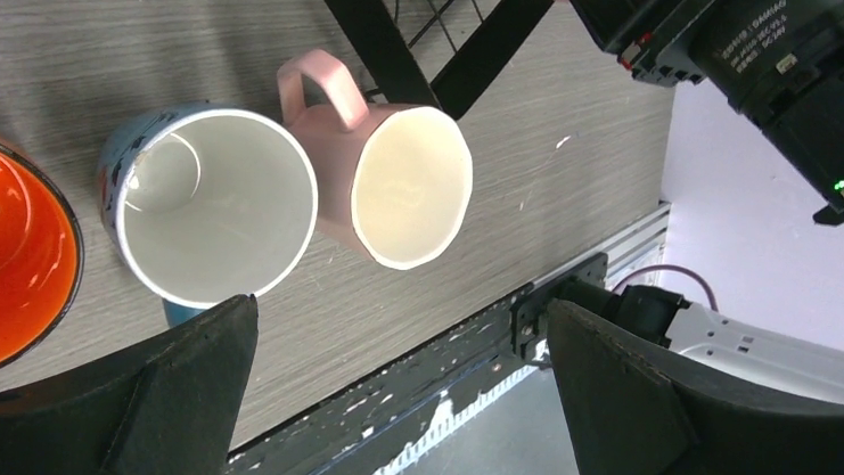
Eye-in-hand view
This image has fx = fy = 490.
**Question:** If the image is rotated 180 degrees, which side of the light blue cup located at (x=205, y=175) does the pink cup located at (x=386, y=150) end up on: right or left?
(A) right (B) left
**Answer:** (B) left

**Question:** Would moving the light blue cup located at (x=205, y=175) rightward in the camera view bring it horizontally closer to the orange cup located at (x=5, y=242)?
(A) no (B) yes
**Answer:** (A) no

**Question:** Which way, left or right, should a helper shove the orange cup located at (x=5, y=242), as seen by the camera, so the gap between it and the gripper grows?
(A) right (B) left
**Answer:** (B) left

